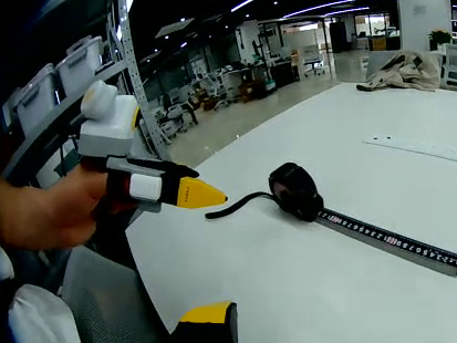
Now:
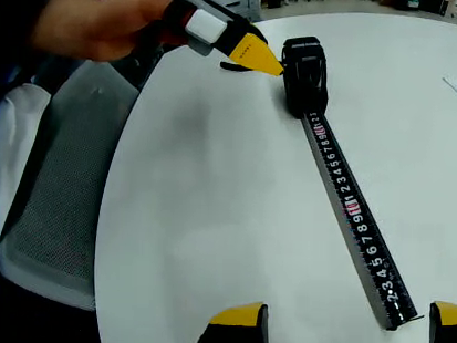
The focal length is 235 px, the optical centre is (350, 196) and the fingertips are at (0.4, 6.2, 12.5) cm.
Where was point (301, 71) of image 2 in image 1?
[291, 189]
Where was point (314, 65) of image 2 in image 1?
[303, 181]
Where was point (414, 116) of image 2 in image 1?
[371, 178]
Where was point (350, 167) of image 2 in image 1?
[371, 224]
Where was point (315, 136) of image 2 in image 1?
[336, 223]
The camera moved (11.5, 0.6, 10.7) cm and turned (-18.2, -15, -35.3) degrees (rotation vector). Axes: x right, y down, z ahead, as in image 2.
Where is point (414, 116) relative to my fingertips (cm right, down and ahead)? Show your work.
In image 1: (371, 178)
Lens distortion: too large to triangulate
Estimated depth ≈ 29.1 cm
Right of the camera ≈ 8.5 cm
Down from the camera ≈ -10.6 cm
From the fingertips = (right, down, depth) − fingertips = (8.5, -10.6, 29.1) − (0.4, 6.2, 12.5) = (8.1, -16.8, 16.6) cm
Between the fingers? no
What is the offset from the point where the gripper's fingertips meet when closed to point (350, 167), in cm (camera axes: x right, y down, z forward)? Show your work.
In image 1: (371, 224)
Lens distortion: small
Without the rotation = (371, 224) rotated by (18.2, 15, 35.3) degrees = (434, 179)
Parallax in x = 434 − 350 = 84 px
Pixels from centre = 434 − 350 = 84 px
Depth = (focal length × move right − pixels from centre × move ahead) / parallax = (235 × 11.5 − 84 × 10.7) / 84 = (2702.5 − 898.8) / 84 = 1803.7 / 84 = 21.5 cm
Right of the camera = (x − centre x) × depth / focal length = (350 − 350) × 21.5 / 235 = 0.0 cm
Down from the camera = (y − centre y) × depth / focal length = (167 − 196) × 21.5 / 235 = -2.7 cm
From the fingertips = (right, down, depth) − fingertips = (0.0, -2.7, 21.5) − (0.4, 6.2, 12.5) = (-0.4, -8.9, 9.0) cm
Between the fingers? no
